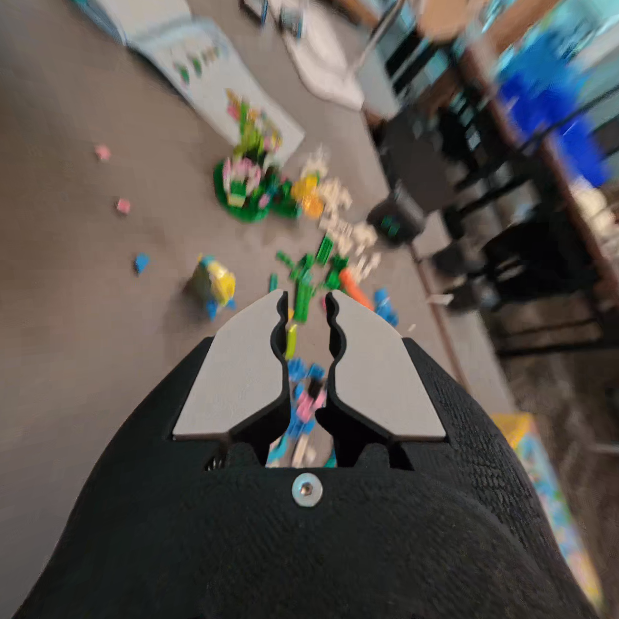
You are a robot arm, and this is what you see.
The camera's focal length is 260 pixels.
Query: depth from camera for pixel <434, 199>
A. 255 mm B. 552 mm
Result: B
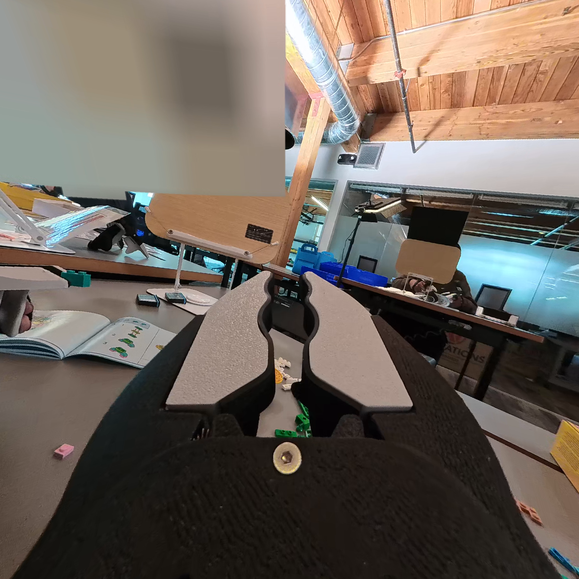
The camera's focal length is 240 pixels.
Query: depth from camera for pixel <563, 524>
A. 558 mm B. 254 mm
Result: B
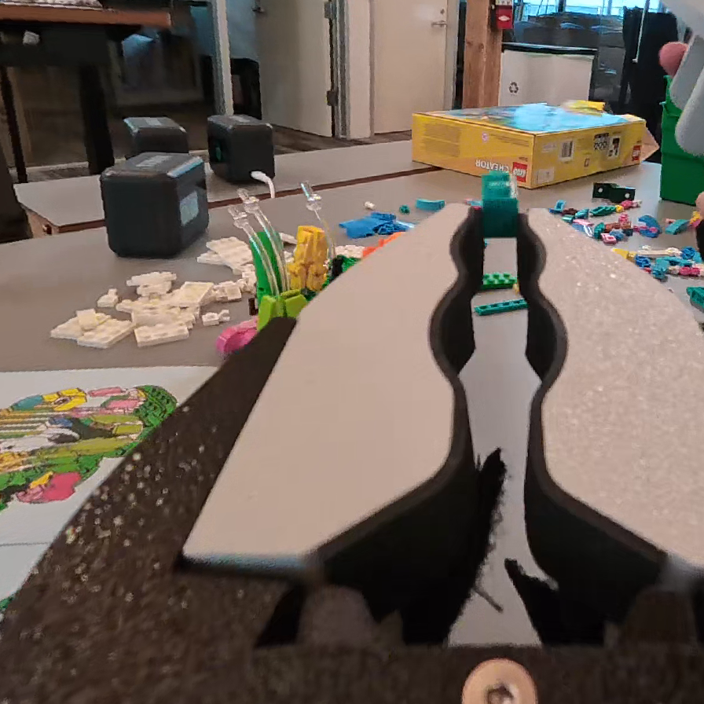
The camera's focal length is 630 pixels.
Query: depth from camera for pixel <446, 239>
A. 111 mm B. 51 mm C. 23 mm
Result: A
